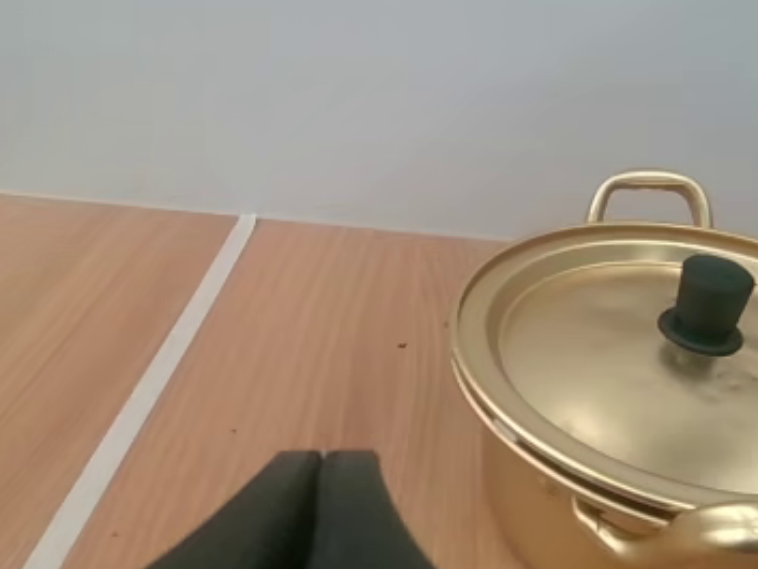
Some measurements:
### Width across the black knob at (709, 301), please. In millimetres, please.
22 millimetres wide.

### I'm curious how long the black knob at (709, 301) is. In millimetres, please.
Looks like 32 millimetres.

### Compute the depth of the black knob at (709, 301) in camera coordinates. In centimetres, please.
That's 26.8 centimetres.

